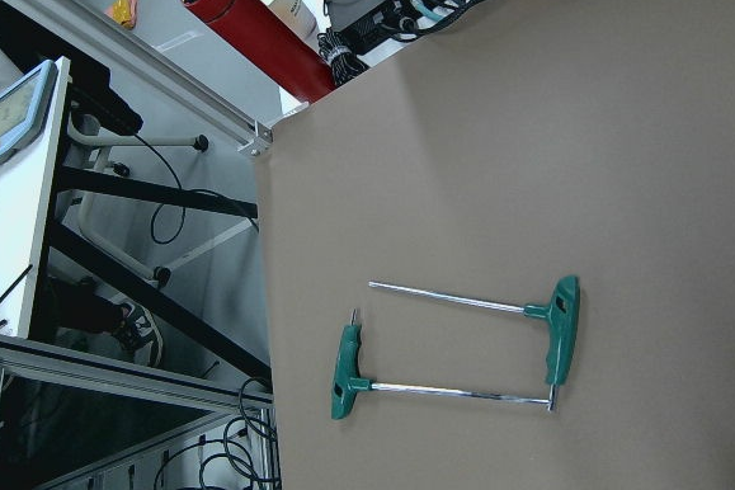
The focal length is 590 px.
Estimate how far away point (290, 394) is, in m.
0.559
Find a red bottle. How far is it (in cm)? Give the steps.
Position in the image: (257, 26)
Edge pixels: (241, 53), (276, 16)
Span in the image = sqrt((276 - 241)^2 + (53 - 16)^2) = 51 px
Physical span ≈ 6.2 cm
Distance = focal length * physical span / span in the image = 590 * 6.2 / 51 = 71.7 cm
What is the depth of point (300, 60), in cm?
75.8
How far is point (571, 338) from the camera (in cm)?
43.6
